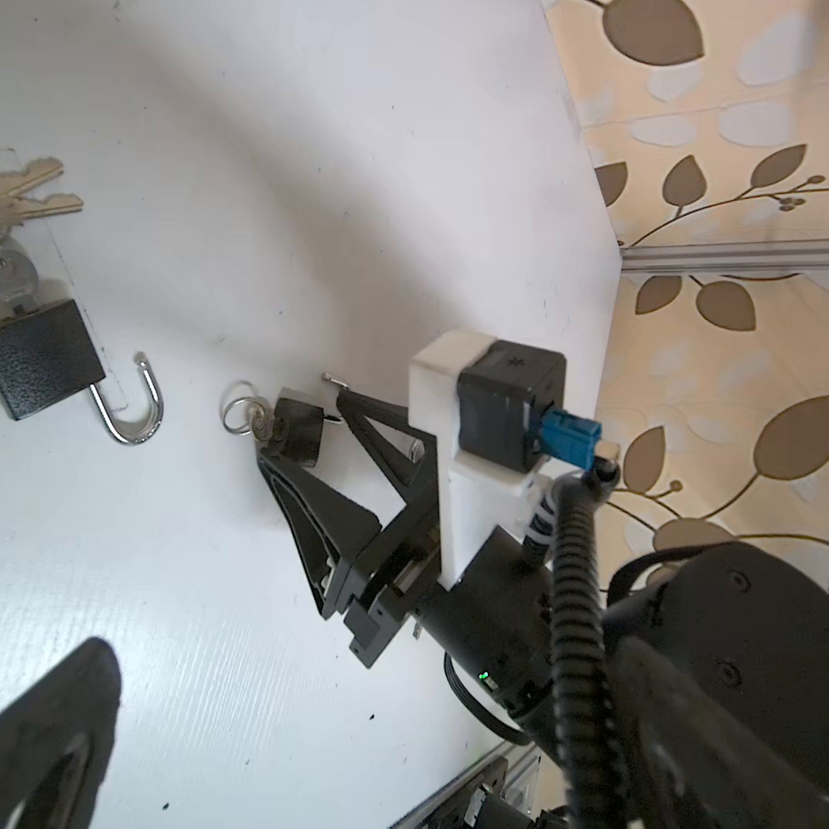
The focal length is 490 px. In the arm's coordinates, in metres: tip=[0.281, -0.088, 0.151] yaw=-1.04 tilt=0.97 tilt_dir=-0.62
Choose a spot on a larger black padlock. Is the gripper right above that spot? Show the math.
Larger black padlock: at (36, 369)
Going straight down, the gripper lands at: (49, 509)
Offset right in the image ~ -0.005 m
Offset up in the image ~ 0.048 m
Image right, in the arm's axes = (cos(yaw), sin(yaw)) = (cos(-1.04), sin(-1.04)) = (0.506, -0.862)
Image up, in the arm's axes = (-sin(yaw), cos(yaw)) = (0.862, 0.506)
Move = offset right * image right + offset up * image up = -0.005 * (0.506, -0.862) + 0.048 * (0.862, 0.506) = (0.039, 0.029) m
Goal = tip + move = (0.281, -0.088) + (0.039, 0.029) = (0.320, -0.059) m
Length of the move = sqrt(0.039**2 + 0.029**2) = 0.049 m
Lined up (within 0.02 m)? 0.049 >= 0.02, so no
